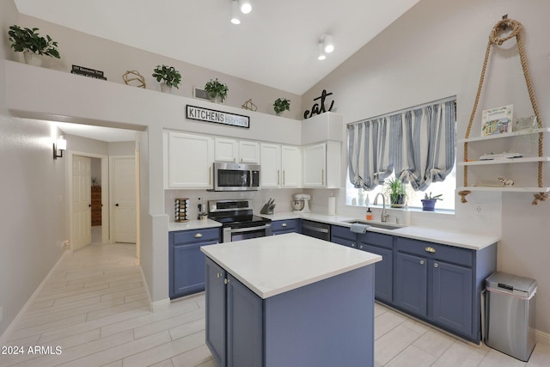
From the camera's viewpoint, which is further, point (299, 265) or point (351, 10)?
point (351, 10)

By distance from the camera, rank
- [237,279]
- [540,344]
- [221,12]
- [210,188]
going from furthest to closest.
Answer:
1. [210,188]
2. [221,12]
3. [540,344]
4. [237,279]

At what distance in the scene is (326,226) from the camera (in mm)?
3580

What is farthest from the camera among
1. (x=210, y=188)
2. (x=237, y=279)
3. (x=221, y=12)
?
(x=210, y=188)

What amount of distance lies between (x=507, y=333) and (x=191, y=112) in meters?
4.00

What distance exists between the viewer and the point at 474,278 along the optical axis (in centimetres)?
217

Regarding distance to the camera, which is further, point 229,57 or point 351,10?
point 229,57

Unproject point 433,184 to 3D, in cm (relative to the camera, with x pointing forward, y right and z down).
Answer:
(312, 202, 1)

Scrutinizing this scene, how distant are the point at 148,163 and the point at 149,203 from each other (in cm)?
49

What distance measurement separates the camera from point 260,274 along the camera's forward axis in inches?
56.5

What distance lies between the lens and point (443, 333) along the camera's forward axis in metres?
2.40

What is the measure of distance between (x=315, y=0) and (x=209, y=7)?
1257mm

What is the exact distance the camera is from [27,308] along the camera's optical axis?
2.79 metres

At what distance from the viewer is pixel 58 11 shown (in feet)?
8.88

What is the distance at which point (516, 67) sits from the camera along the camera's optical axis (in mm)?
2393

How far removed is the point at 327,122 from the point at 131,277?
394cm

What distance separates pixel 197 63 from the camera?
3689 millimetres

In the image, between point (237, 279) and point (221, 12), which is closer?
point (237, 279)

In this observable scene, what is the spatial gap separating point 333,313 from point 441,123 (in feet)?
8.65

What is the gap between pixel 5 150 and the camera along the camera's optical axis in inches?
93.0

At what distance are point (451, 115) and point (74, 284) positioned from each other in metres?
5.48

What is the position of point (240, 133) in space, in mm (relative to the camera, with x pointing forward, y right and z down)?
(3742, -532, -762)

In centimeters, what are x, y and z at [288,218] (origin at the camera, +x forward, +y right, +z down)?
(394, 21, 57)
